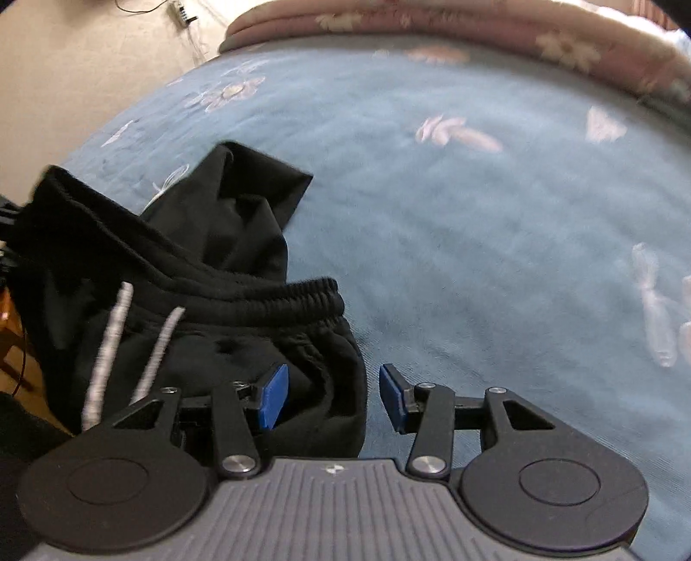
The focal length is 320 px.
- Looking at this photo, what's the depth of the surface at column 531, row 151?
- Approximately 30.1 centimeters.
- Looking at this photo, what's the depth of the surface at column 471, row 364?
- Approximately 20.0 centimeters.
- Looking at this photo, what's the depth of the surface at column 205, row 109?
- Approximately 55.2 centimeters.
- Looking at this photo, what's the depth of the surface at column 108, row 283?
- Approximately 15.3 centimeters.
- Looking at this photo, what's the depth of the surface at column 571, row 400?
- Approximately 16.9 centimeters.
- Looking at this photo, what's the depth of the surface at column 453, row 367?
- Approximately 20.2 centimeters.
